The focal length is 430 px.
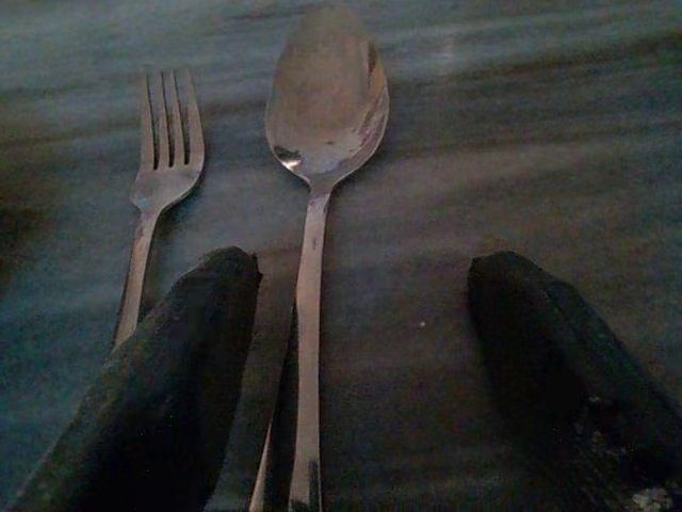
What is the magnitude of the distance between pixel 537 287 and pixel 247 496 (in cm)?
6.8

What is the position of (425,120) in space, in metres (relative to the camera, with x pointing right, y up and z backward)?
(0.026, 0.038, -0.129)

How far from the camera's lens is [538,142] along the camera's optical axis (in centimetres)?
11.9

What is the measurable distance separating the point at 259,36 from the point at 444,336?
0.458ft

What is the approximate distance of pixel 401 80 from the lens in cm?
14.1

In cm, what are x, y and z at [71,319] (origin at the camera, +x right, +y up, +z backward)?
(-6.5, -1.7, -10.5)

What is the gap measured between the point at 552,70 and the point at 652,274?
76 millimetres

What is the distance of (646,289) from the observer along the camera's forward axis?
92 millimetres

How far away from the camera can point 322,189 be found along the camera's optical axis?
4.61 inches

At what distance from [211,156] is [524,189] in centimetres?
9.0

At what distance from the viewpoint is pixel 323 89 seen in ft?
0.44

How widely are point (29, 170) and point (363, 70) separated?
11.3cm

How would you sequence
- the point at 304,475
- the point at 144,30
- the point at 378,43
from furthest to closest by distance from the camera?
1. the point at 144,30
2. the point at 378,43
3. the point at 304,475

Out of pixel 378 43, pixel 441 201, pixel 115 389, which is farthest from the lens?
pixel 378 43

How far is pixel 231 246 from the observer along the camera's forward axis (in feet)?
0.36

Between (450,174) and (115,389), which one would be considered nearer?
(115,389)

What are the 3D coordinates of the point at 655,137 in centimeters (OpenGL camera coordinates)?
(8.5, 3.0, -11.5)

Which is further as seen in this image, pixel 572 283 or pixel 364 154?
pixel 364 154

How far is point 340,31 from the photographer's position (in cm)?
14.4

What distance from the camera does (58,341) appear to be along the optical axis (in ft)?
0.33

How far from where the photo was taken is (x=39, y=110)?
0.16m

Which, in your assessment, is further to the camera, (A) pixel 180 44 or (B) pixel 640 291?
(A) pixel 180 44

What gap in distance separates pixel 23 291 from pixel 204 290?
0.07 metres
